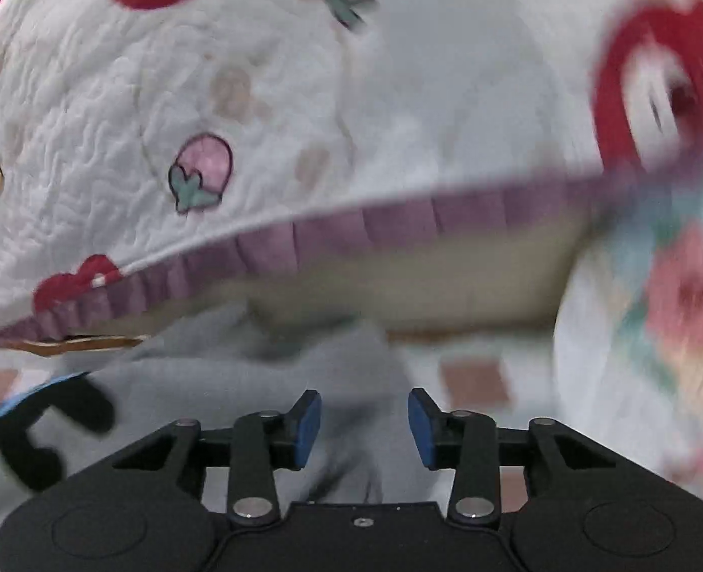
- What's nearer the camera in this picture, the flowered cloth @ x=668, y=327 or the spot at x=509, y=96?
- the spot at x=509, y=96
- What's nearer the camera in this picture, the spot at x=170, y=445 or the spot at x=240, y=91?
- the spot at x=170, y=445
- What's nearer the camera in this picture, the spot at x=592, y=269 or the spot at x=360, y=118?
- the spot at x=360, y=118
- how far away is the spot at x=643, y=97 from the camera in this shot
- about 0.218m
